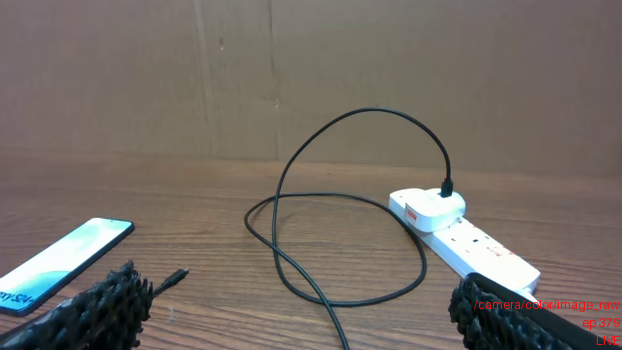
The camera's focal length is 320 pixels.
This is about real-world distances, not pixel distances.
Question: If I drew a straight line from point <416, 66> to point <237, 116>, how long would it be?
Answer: Just about 34.6 cm.

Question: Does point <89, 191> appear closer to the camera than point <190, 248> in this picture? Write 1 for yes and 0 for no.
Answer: 0

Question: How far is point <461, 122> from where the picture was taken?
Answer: It's roughly 56.1 cm from the lens.

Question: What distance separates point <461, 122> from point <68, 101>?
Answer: About 81.2 cm, straight-line.

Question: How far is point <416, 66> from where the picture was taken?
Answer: It's about 53.7 cm away.

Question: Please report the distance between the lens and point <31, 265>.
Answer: About 36.9 cm from the camera.

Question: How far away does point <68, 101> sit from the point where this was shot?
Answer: Estimated at 68.5 cm.

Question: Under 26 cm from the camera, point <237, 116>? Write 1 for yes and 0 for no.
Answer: 0

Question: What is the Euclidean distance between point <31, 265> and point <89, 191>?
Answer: Somewhere around 21.0 cm.

